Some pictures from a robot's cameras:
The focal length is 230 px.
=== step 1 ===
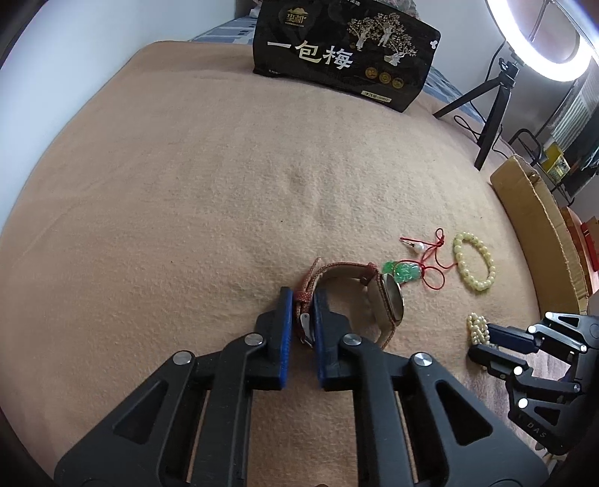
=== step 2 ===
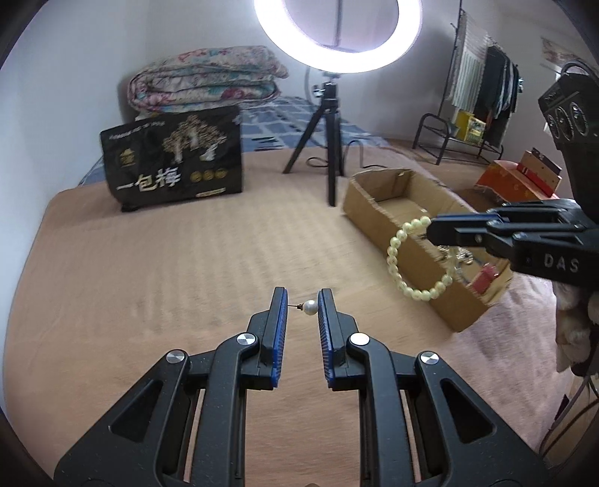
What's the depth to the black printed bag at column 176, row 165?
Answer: 309 mm.
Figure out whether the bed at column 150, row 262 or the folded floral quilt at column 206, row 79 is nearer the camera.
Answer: The bed.
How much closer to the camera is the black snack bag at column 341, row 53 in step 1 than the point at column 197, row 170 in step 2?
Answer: 100 mm.
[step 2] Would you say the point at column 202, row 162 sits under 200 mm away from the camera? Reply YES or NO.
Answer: NO.
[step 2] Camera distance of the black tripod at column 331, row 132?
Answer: 345 mm.
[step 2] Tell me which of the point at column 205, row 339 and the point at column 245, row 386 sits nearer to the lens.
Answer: The point at column 245, row 386.
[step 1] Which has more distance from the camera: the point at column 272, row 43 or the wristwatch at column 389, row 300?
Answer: The point at column 272, row 43.
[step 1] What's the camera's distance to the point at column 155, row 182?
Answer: 137 mm.
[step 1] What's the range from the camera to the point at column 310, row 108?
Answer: 222 mm.
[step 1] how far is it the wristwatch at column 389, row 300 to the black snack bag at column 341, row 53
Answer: 291 mm.
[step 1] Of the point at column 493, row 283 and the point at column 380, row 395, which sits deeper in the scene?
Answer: The point at column 493, row 283.
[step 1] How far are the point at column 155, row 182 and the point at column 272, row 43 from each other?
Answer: 226 mm.
